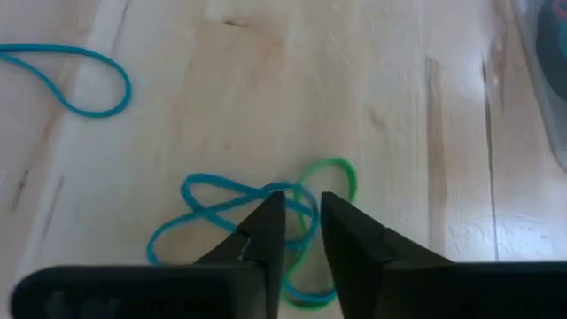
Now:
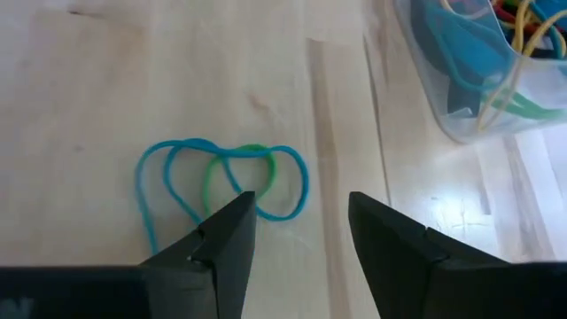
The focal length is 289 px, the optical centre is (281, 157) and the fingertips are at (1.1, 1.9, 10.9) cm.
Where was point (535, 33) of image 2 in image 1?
out of view
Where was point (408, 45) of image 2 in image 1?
[528, 66]
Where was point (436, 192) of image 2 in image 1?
[547, 229]
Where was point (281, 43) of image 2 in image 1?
[400, 60]
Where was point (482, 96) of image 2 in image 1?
out of view
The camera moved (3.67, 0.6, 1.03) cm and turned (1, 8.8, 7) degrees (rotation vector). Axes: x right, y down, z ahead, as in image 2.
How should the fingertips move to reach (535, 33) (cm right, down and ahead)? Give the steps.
In image 1: out of view, so can't triangulate
Depth ~ 17.1 cm
Right of the camera ~ 15.2 cm
Down from the camera ~ -7.5 cm
From the fingertips = (right, down, depth) - fingertips = (15.2, -7.5, 17.1) - (1.1, 1.9, 10.9) = (14.1, -9.4, 6.2) cm
Is that point where the fingertips would close? no
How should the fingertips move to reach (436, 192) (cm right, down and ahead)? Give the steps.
In image 1: (547, 229)
Lens distortion: small
Without the rotation = (547, 229) rotated by (-1, -8.8, -7) degrees = (481, 199)
Disparity in x = 481 - 436 = 45 px
Pixels from centre = 481 - 281 = 200 px
Depth = (focal length * move right - pixels from centre * move ahead) / disparity = (289 * 3.67 - 200 * 1.03) / 45 = (1060.63 - 206) / 45 = 854.63 / 45 = 19.0 cm
Right of the camera = (x - centre x) * depth / focal length = (436 - 281) * 19.0 / 289 = 10.2 cm
Down from the camera = (y - centre y) * depth / focal length = (192 - 157) * 19.0 / 289 = 2.3 cm
From the fingertips = (right, down, depth) - fingertips = (10.2, 2.3, 19.0) - (1.1, 1.9, 10.9) = (9.1, 0.4, 8.1) cm
Is that point where the fingertips would close? no
